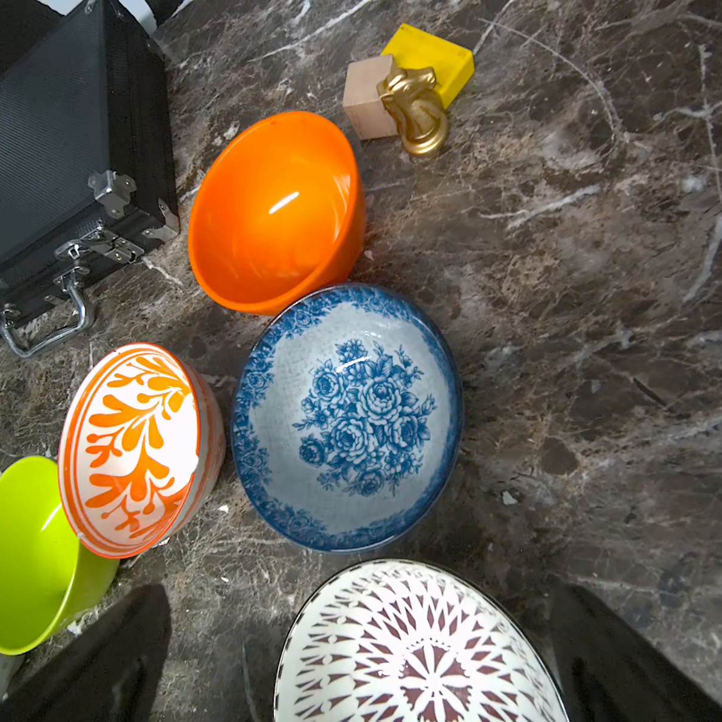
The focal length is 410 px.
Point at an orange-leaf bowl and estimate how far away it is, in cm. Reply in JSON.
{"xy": [139, 446], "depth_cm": 27.9}
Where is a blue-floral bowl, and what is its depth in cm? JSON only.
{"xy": [346, 414], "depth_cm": 23.7}
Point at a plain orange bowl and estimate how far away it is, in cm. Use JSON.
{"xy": [276, 208], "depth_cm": 26.4}
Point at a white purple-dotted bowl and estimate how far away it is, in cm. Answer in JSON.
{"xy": [413, 656], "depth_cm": 19.5}
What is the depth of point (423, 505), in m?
0.164
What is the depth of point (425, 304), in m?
0.241
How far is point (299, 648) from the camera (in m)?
0.176
